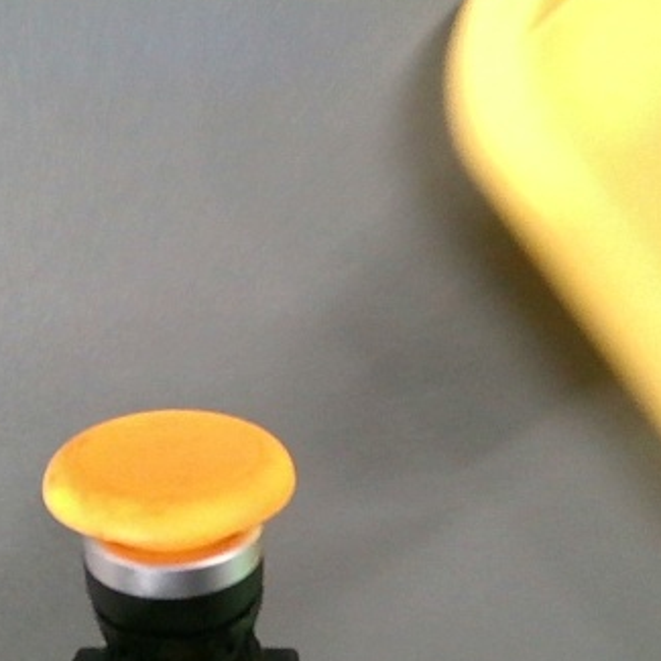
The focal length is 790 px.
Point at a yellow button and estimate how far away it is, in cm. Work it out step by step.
Position in the image: (167, 485)
Edges: (47, 505), (292, 464)
Span in pixels = √((292 − 47)² + (505 − 464)²) = 248 px
Actual span ≈ 3.9 cm
Distance = focal length × actual span / span in pixels = 790 × 3.9 / 248 = 12.4 cm
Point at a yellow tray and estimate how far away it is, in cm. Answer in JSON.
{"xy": [655, 94], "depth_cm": 20.6}
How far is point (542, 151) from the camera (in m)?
0.182
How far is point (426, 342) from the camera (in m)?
0.234
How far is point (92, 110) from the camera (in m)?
0.209
